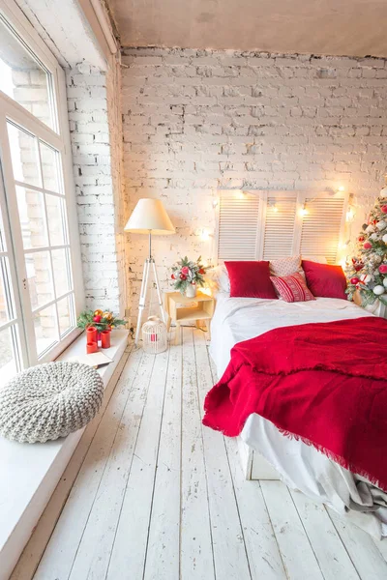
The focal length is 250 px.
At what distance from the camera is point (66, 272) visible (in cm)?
217

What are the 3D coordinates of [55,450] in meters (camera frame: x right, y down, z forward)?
(-0.65, 0.75, 1.15)

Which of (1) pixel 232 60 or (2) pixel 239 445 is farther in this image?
(1) pixel 232 60

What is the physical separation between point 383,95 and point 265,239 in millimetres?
1906

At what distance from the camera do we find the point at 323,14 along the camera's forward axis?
2008 millimetres

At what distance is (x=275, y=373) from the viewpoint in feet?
4.00

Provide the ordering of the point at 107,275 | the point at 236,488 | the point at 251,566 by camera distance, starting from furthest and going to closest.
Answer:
the point at 107,275 → the point at 236,488 → the point at 251,566

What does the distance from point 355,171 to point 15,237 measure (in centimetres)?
335

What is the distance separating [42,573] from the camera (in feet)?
2.89

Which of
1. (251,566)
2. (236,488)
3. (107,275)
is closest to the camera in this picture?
(251,566)

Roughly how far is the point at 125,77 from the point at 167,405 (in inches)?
122

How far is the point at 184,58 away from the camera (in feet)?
8.11

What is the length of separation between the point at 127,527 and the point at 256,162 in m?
3.12

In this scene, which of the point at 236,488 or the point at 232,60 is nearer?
the point at 236,488

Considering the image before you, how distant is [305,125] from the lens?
267 cm

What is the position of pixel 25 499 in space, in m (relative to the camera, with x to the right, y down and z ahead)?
(-0.65, 0.81, 0.95)

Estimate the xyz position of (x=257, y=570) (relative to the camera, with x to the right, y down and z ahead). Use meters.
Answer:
(0.24, 1.03, 0.90)

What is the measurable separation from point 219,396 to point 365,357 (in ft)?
2.72

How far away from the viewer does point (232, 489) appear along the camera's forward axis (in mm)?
1187

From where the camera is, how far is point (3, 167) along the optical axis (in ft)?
4.49

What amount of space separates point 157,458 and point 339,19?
356 centimetres

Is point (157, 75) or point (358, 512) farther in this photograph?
point (157, 75)

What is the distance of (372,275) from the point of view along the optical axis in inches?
91.6
